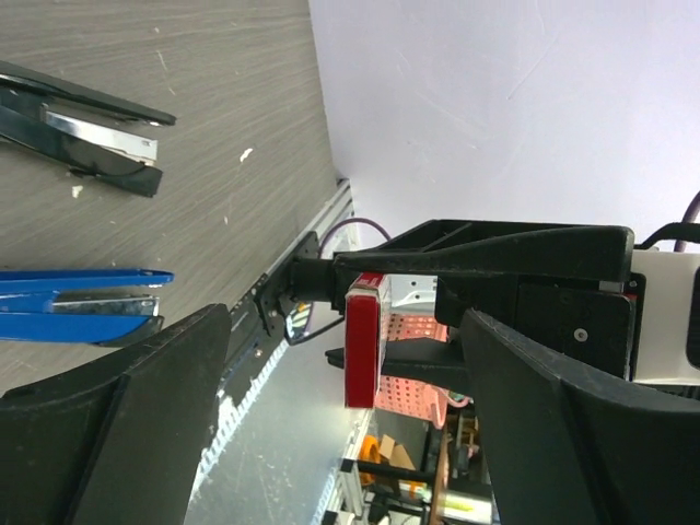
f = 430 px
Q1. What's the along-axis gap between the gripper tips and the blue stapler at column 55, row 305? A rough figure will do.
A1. 7cm

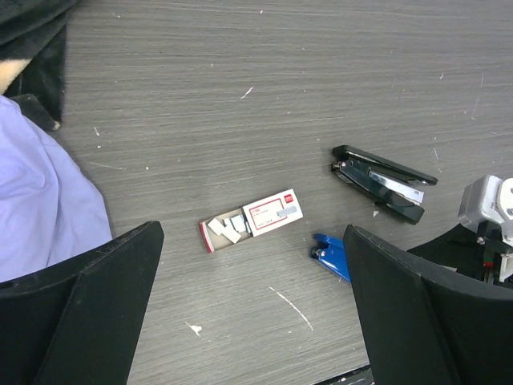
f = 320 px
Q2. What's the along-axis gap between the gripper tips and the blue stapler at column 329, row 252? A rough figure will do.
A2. 11cm

